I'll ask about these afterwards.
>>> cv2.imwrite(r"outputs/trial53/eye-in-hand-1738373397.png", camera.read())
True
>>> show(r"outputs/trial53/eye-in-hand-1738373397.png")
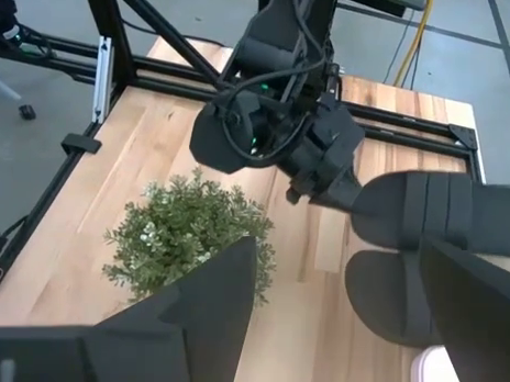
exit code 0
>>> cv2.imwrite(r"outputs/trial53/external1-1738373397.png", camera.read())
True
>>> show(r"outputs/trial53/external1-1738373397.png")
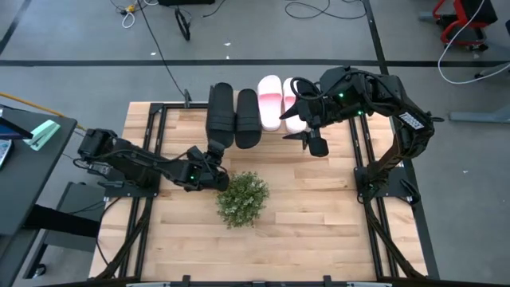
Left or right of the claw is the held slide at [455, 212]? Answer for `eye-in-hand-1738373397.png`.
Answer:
Looks like right.
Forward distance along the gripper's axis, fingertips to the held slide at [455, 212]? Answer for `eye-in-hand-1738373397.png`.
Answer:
287 mm or so.
